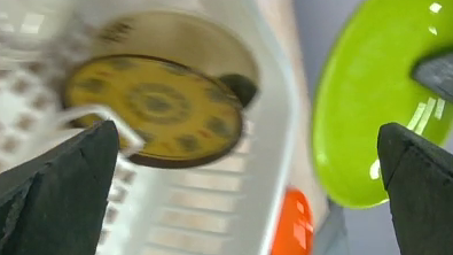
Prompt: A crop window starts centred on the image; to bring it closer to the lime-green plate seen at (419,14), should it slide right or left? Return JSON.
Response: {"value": "right"}

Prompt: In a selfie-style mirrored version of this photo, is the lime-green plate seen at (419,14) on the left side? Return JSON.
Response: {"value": "yes"}

